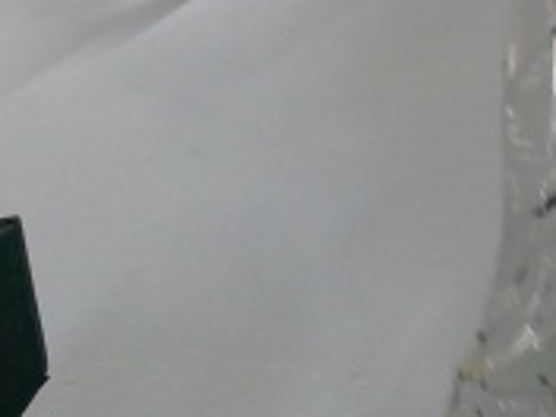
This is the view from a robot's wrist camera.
Find the depth of the spot at pixel [200, 393]. Answer in millimeters. Number only. Answer: 172
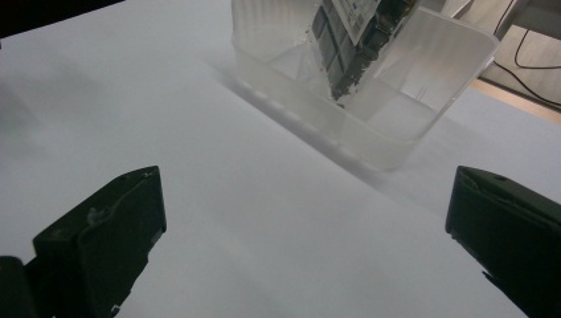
Find the depth of the spot at pixel [426, 149]. Answer in millimeters. Number only. Answer: 294
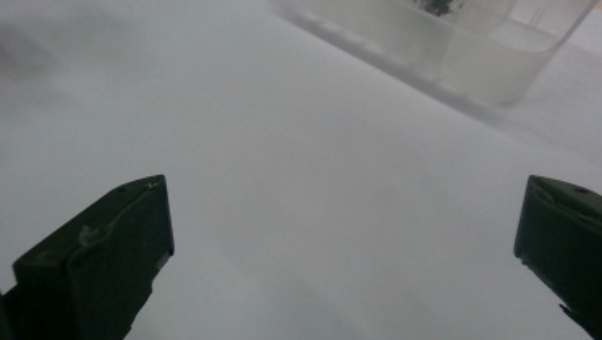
Find the depth of the spot at pixel [258, 122]. Answer in millimeters. Number only. Answer: 257
